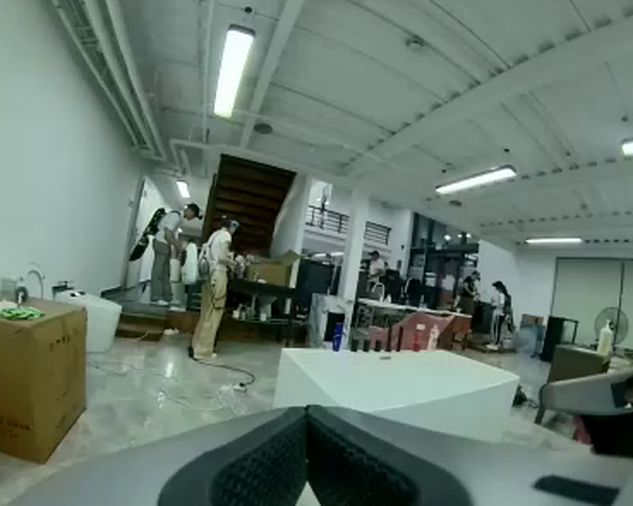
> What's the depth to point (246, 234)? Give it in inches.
200.9 inches
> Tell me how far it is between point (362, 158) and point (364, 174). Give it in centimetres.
50.9 centimetres
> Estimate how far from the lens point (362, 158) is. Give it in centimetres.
372.2 centimetres
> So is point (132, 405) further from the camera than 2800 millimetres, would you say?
no
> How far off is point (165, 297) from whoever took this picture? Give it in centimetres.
329.4 centimetres
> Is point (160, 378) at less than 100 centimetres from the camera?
no
